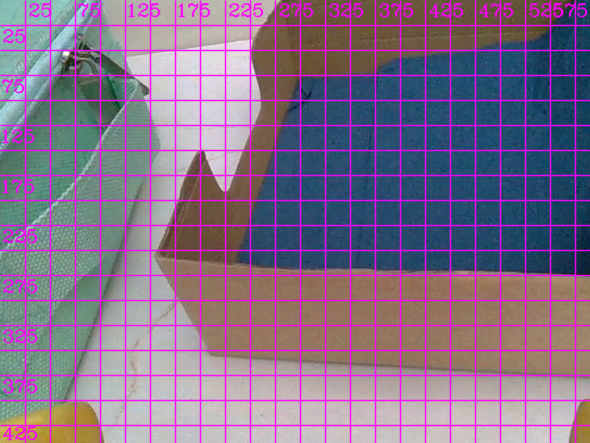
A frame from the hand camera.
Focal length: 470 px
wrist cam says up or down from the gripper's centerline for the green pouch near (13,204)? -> Up
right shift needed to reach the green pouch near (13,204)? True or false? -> False
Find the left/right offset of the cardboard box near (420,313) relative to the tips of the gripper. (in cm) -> Right: 2.6 centimetres
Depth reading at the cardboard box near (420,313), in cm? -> 14.0 centimetres
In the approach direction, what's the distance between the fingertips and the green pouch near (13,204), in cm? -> 7.5 centimetres
